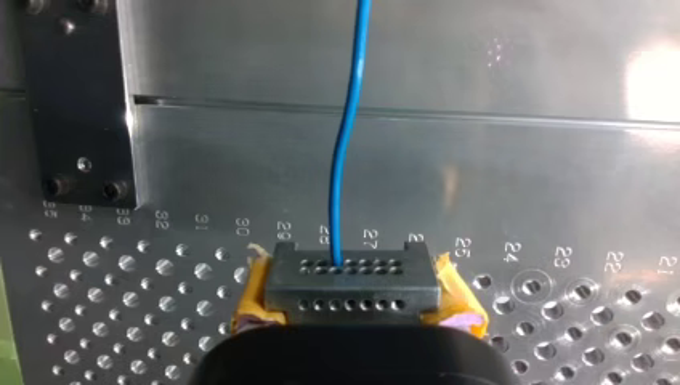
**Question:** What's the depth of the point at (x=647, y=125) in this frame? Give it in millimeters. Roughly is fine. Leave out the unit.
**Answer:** 180

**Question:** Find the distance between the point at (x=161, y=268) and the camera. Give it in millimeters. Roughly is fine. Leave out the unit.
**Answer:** 238

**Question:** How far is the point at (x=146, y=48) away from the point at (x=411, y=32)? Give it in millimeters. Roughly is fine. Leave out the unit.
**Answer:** 112

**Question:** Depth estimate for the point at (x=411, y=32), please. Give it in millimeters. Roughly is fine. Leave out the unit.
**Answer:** 186

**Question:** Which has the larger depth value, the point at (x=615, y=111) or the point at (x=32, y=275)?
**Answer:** point at (x=32, y=275)

